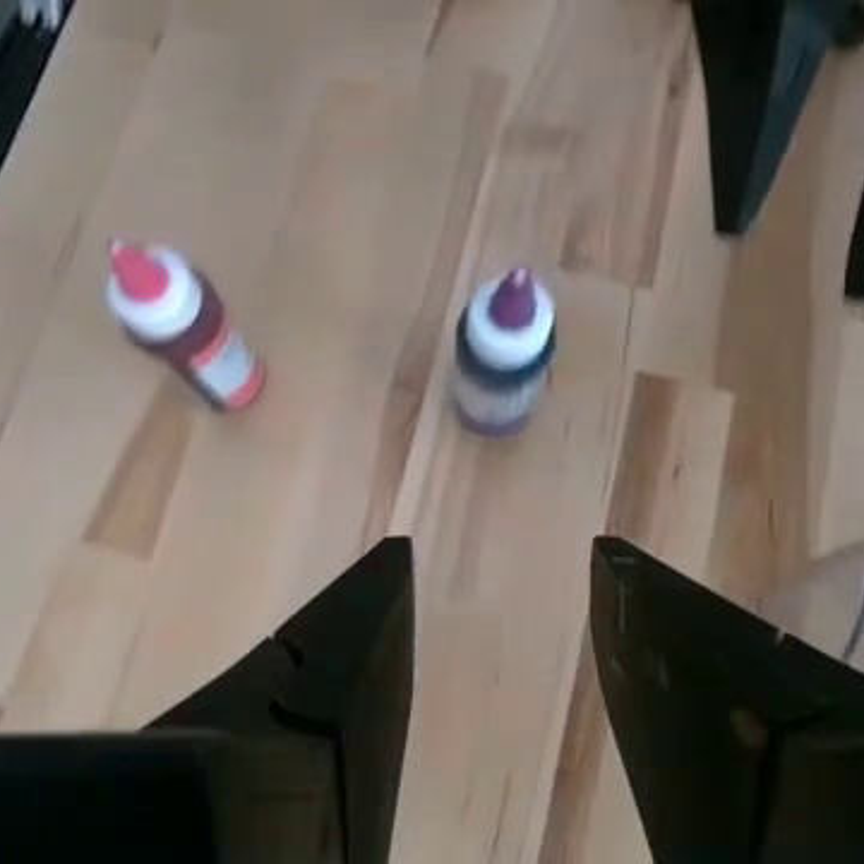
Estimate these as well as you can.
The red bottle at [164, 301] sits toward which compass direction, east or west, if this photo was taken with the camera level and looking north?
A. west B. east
A
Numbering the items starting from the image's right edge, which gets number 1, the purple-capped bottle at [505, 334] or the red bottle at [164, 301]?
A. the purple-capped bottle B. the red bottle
A
